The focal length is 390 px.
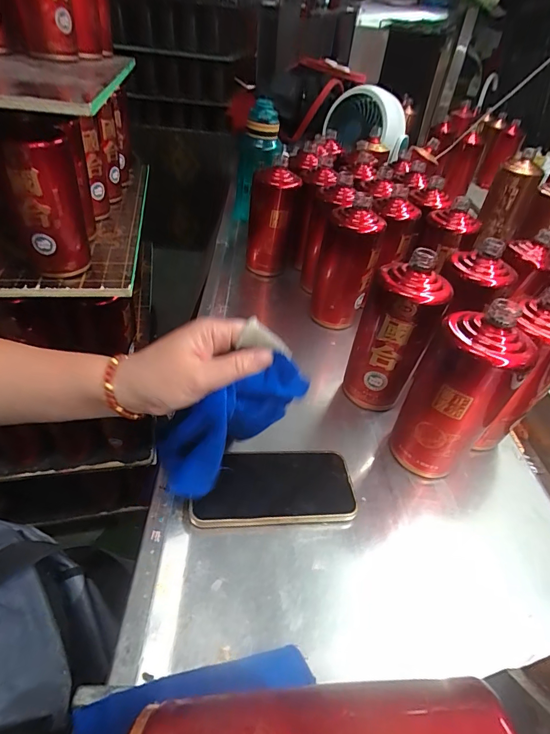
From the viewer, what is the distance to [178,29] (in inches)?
70.43

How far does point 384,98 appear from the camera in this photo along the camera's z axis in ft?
2.689

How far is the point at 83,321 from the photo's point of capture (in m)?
0.590

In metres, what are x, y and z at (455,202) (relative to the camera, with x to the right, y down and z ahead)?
(0.261, -0.237, 0.560)

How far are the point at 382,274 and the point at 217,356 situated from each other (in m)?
0.213

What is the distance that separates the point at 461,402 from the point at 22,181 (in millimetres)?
511

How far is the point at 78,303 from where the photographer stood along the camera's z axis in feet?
1.841

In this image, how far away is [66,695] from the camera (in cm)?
27.2

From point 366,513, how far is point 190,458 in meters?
0.182

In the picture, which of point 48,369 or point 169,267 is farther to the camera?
point 169,267

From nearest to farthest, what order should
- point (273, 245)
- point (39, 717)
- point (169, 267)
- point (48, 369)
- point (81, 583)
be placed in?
1. point (39, 717)
2. point (48, 369)
3. point (81, 583)
4. point (273, 245)
5. point (169, 267)

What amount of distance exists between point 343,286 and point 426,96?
1320 mm

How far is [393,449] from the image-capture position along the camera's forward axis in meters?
0.441

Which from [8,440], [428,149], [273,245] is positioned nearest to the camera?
[273,245]

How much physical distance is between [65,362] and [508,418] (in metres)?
0.442

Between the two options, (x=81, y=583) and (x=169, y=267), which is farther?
(x=169, y=267)

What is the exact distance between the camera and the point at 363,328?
44.7 centimetres

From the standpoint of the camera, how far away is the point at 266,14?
1.318 m

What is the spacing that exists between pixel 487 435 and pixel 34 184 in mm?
580

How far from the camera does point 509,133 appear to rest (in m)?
1.021

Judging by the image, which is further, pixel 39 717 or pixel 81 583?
pixel 81 583

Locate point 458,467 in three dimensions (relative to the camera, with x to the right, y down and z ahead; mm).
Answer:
(211, 115, 445)

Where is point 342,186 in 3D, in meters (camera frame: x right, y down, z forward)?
(0.104, -0.277, 0.596)
